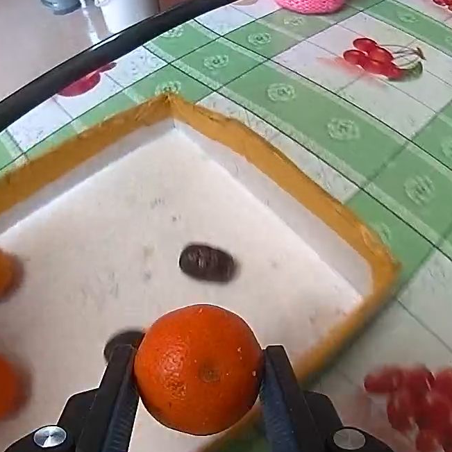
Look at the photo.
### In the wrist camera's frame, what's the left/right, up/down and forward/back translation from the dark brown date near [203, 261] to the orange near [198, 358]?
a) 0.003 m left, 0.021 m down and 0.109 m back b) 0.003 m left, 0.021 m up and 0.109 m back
a) 0.003 m left, 0.021 m down and 0.109 m back

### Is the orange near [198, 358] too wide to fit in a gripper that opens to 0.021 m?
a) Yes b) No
a) Yes

